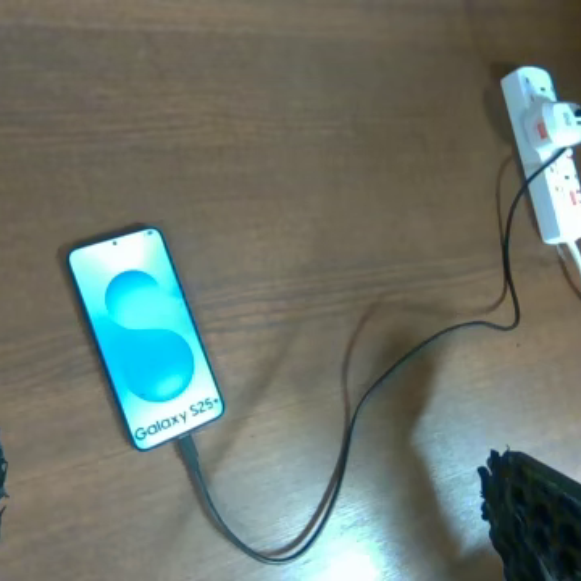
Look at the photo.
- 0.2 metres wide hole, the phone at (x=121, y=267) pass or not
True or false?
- True
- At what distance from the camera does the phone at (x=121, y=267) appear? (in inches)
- About 15.6 inches.
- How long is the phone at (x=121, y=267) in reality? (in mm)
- It's about 159 millimetres long.
